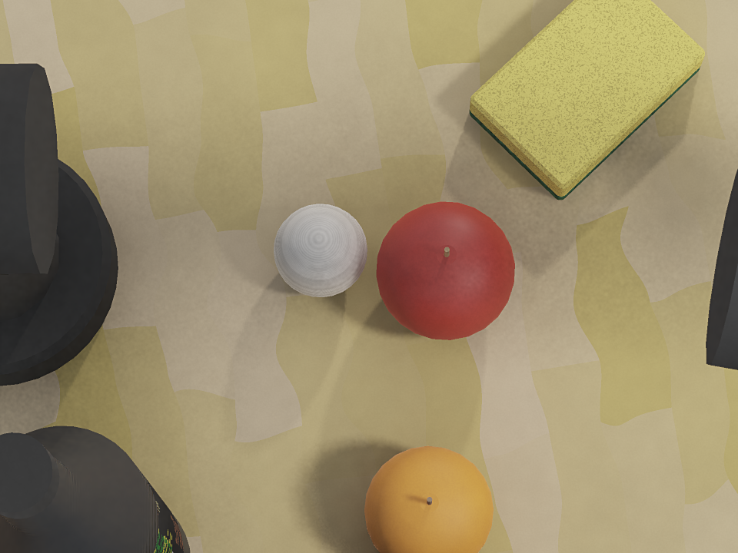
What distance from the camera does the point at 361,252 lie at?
3.655ft

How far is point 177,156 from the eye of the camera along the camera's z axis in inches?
45.81

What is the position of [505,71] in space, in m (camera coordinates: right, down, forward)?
(0.071, -0.107, 1.146)

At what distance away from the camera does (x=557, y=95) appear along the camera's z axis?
3.748ft

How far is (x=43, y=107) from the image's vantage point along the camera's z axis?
0.978m

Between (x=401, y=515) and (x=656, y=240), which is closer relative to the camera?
(x=401, y=515)

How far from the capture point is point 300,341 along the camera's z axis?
113.8 centimetres

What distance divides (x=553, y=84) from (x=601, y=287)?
0.355 feet

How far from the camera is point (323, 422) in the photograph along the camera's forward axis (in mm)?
1128

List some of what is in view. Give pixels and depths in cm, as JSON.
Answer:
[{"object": "sponge", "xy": [584, 87], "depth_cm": 114.3}]

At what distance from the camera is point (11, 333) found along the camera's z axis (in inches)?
43.55

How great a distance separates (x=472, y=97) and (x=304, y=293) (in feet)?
0.444

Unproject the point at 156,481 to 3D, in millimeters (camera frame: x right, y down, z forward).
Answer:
(-108, 104, 1122)

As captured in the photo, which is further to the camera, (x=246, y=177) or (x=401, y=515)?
(x=246, y=177)

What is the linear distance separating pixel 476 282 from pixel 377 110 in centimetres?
13.3

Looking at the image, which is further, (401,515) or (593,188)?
(593,188)

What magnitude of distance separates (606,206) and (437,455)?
0.172 m

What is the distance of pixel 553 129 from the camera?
1.138 metres
